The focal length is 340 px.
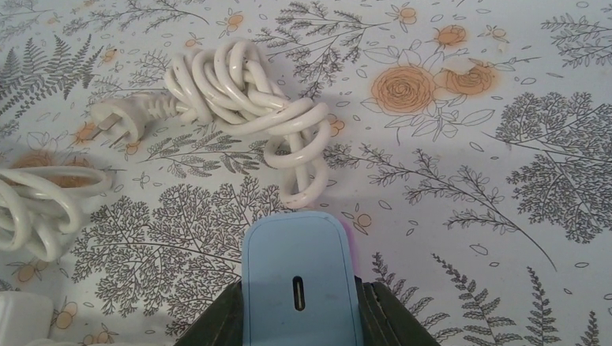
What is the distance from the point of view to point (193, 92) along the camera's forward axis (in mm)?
202

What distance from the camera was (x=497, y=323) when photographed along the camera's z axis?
0.15 meters

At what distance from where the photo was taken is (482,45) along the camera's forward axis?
0.23 m

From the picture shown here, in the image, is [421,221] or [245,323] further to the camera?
[421,221]

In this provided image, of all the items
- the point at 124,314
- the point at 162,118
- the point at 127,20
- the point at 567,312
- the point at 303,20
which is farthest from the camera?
the point at 127,20

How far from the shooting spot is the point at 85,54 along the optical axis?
0.30 metres

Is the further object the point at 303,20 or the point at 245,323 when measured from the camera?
the point at 303,20

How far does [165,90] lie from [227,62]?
0.283 feet

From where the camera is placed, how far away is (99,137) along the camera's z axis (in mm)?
253

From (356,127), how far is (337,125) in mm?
12

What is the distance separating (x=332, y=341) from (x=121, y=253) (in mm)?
173

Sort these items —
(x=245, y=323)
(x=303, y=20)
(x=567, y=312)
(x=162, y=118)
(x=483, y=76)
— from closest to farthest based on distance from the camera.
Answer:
(x=245, y=323), (x=567, y=312), (x=483, y=76), (x=162, y=118), (x=303, y=20)

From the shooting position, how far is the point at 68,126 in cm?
26.4

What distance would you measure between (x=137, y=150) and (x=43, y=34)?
0.21 m

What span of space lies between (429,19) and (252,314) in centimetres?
24.1

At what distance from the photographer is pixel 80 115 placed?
0.27m

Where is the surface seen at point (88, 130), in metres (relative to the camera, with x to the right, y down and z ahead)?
(-0.168, -0.033, 0.258)

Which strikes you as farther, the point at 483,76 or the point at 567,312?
the point at 483,76

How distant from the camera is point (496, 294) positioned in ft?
0.52

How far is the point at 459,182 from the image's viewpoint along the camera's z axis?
0.610 ft

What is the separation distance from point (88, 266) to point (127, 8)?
0.25 meters

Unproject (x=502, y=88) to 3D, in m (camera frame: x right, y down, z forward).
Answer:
(0.120, -0.051, 0.208)

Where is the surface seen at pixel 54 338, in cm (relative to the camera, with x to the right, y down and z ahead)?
(-14.3, 9.4, 18.6)
